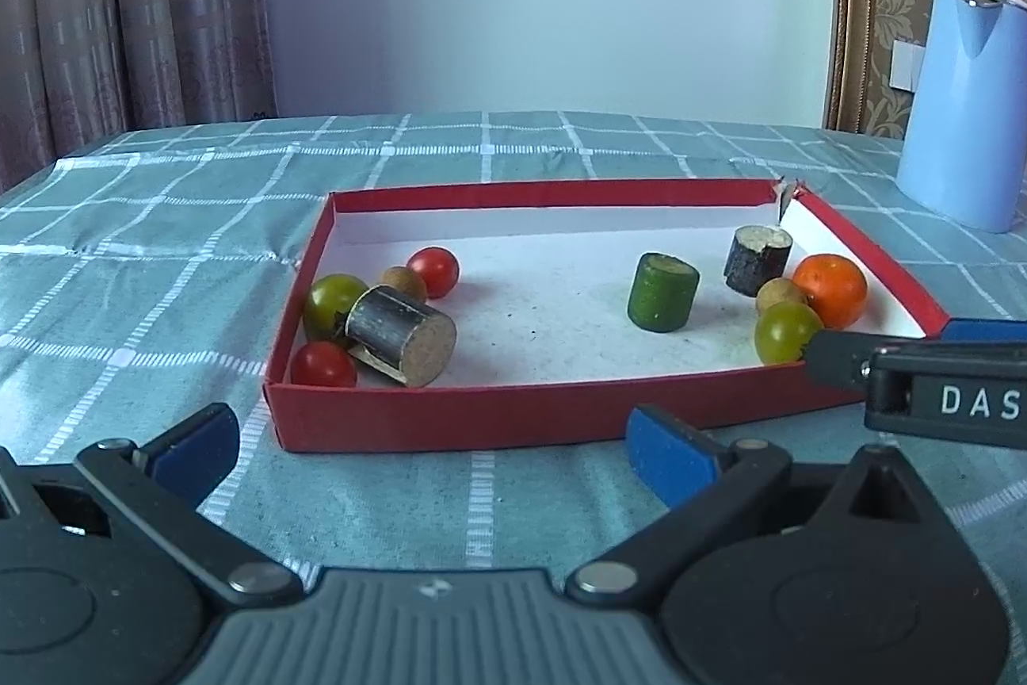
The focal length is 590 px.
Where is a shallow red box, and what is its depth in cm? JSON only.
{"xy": [550, 362], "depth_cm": 25.4}
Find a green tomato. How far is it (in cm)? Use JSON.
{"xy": [783, 330], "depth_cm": 22.5}
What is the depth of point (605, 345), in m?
0.26
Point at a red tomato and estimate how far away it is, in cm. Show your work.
Location: (435, 265)
Edges: (423, 249), (450, 290)
Apparent size = √((450 − 423)² + (290 − 249)²) = 49 px
Physical size ≈ 2.5 cm
Depth = focal length × physical size ÷ apparent size = 590 × 2.5 ÷ 49 = 30.1 cm
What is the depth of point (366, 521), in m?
0.18
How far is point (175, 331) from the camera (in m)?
0.28
